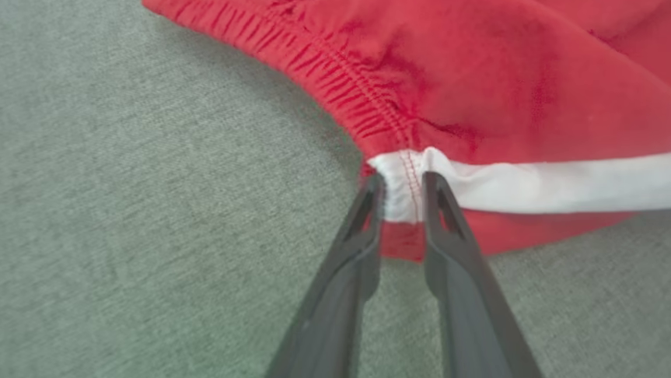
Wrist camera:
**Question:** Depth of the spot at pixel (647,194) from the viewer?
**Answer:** 108 millimeters.

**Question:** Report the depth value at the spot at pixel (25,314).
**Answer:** 116 millimeters.

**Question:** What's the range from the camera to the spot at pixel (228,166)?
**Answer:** 130 millimeters.

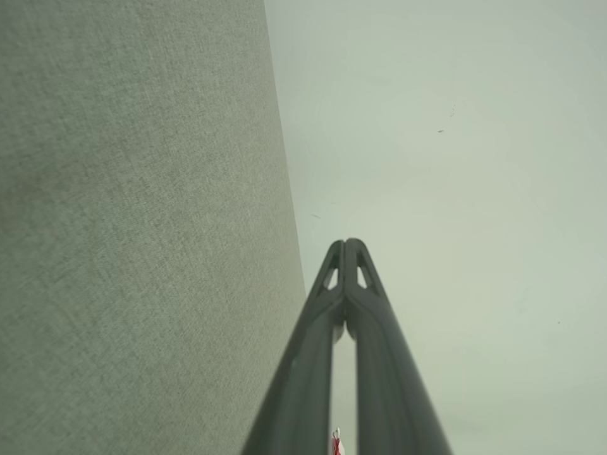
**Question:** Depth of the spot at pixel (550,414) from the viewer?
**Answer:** 669 millimeters.

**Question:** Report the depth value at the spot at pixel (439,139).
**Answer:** 502 millimeters.

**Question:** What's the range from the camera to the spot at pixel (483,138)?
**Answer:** 486 millimeters.

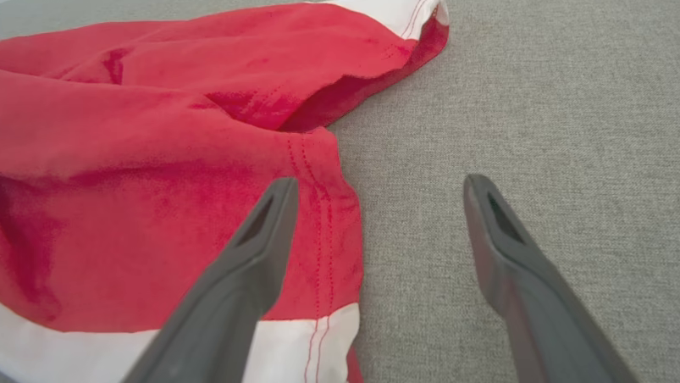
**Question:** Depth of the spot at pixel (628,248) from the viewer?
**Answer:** 146 millimeters.

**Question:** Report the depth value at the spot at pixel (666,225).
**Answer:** 146 millimeters.

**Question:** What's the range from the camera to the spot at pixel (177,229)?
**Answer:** 186 millimeters.

